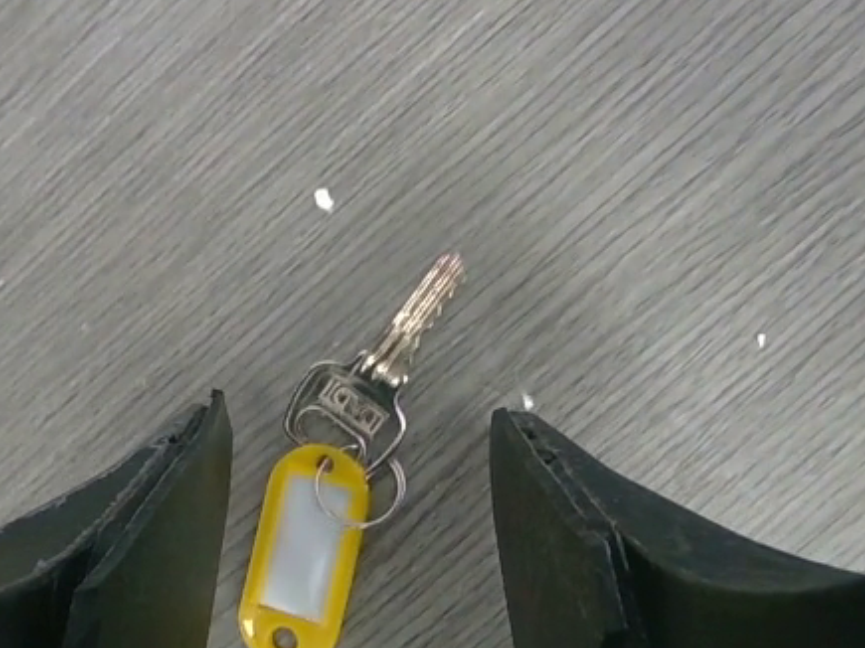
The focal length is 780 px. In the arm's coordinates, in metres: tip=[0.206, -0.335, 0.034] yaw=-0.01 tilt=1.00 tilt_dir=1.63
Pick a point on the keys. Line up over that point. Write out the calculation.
Keys: at (343, 491)
Where the gripper would land: (374, 431)
Gap right in the picture ≈ -0.006 m
Gap up in the picture ≈ -0.013 m
Picture right, in the arm's axes = (cos(yaw), sin(yaw)) = (cos(-0.01), sin(-0.01)) = (1.000, -0.010)
Picture up, in the arm's axes = (-sin(yaw), cos(yaw)) = (0.010, 1.000)
Move = gap right × picture right + gap up × picture up = -0.006 × (1.000, -0.010) + (-0.013) × (0.010, 1.000) = (-0.006, -0.013) m
New position = tip + move = (0.206, -0.335) + (-0.006, -0.013) = (0.200, -0.348) m
Distance to move = √((-0.006)² + (-0.013)²) = 0.014 m
Lined up already (within 0.02 m)? 0.014 < 0.02, so yes
